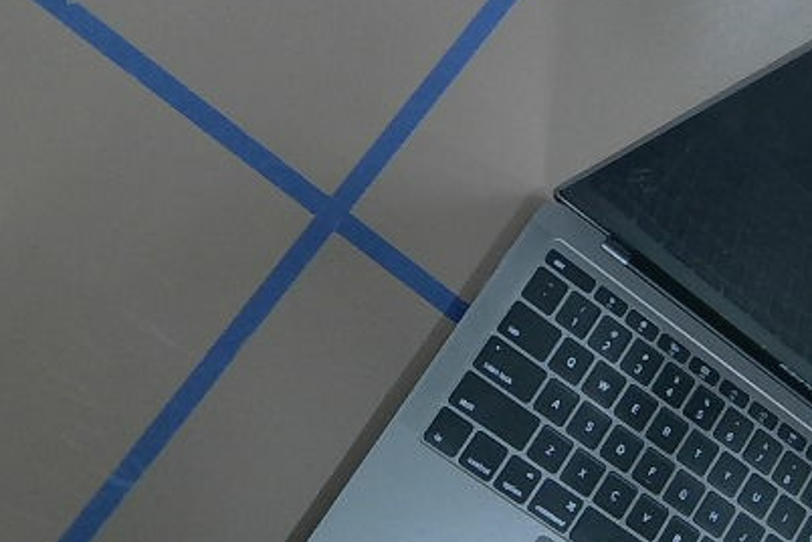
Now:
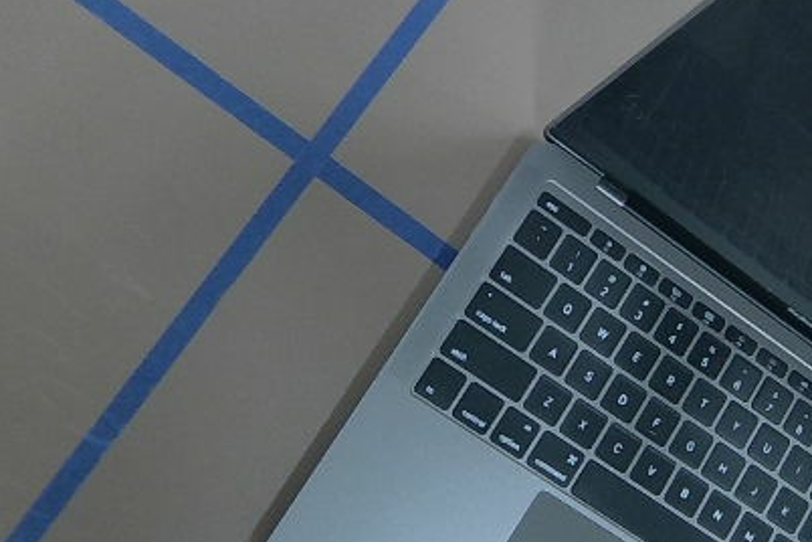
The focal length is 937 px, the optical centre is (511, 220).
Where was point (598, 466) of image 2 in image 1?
[596, 512]
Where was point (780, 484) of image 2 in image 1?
[767, 531]
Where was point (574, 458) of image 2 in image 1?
[573, 504]
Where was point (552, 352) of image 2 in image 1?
[555, 404]
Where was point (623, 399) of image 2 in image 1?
[621, 449]
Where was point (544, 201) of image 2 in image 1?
[551, 258]
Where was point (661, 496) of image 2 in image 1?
[654, 541]
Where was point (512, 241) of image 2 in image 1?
[520, 297]
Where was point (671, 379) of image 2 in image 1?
[667, 430]
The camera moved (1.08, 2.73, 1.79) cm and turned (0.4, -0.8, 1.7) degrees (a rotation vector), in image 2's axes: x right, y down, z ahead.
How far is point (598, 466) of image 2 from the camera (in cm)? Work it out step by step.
Match in image 1: (596, 512)
Lens distortion: small
Corrected for the turn = (596, 512) rotated by (-0.4, 0.8, -1.7) degrees = (618, 517)
Parallax in y = 517 - 466 = 51 px
Pixels from centre = 517 - 220 = 297 px
Depth = (focal length * move down - pixels from centre * move ahead) / parallax = (937 * 2.73 - 297 * 1.79) / 51 = (2558.01 - 531.63) / 51 = 2026.38 / 51 = 39.7 cm
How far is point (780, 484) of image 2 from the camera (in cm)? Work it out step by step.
Match in image 1: (767, 531)
Lens distortion: small
Corrected for the turn = (767, 531) rotated by (-0.4, 0.8, -1.7) degrees = (791, 532)
Parallax in y = 532 - 484 = 48 px
Pixels from centre = 532 - 220 = 312 px
Depth = (focal length * move down - pixels from centre * move ahead) / parallax = (937 * 2.73 - 312 * 1.79) / 48 = (2558.01 - 558.48) / 48 = 1999.53 / 48 = 41.7 cm
